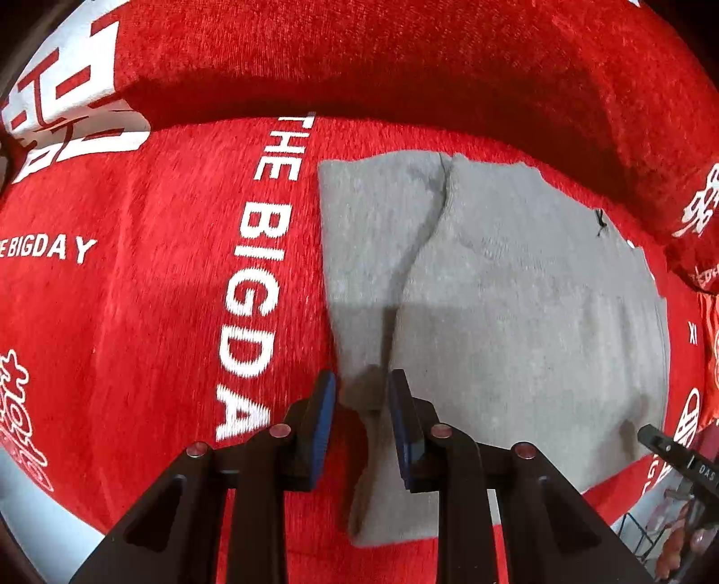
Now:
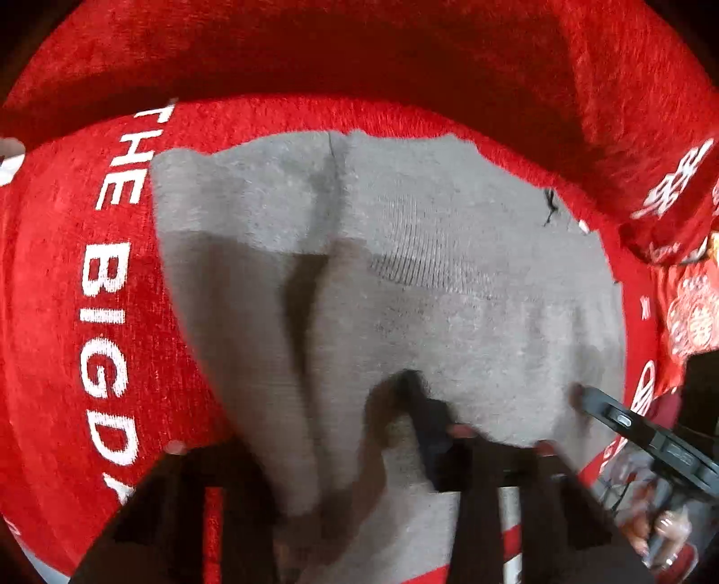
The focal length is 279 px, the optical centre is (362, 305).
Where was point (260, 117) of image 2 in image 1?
[385, 137]
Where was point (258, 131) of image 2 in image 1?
[386, 147]
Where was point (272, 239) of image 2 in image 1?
[405, 219]
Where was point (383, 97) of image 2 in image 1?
[471, 132]
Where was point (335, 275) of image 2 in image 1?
[447, 247]
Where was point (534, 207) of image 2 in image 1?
[588, 223]
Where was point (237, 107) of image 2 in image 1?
[367, 127]
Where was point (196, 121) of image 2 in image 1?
[336, 132]
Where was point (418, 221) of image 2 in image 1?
[499, 222]
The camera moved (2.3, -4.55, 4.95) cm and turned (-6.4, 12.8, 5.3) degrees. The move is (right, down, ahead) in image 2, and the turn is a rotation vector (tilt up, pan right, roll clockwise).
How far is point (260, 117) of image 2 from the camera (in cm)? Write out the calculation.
Same point in image 1: (385, 137)
Lens distortion: too large to triangulate
Estimated depth ≈ 12.8 cm
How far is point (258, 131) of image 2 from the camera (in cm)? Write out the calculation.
Same point in image 1: (386, 147)
Lens distortion: too large to triangulate
Estimated depth ≈ 12.7 cm
